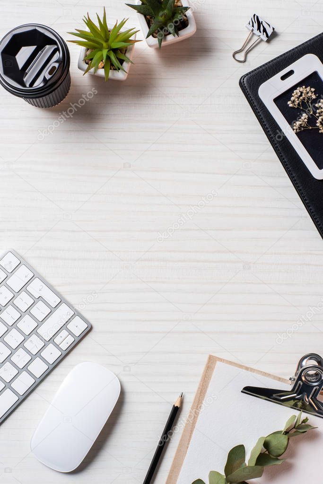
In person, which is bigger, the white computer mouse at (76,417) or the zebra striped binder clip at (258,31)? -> white computer mouse
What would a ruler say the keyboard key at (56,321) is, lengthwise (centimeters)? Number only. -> 3.8
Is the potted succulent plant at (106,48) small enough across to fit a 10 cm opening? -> Yep.
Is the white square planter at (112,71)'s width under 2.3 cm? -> Nope.
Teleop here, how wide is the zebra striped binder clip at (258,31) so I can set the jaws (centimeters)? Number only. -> 2.4
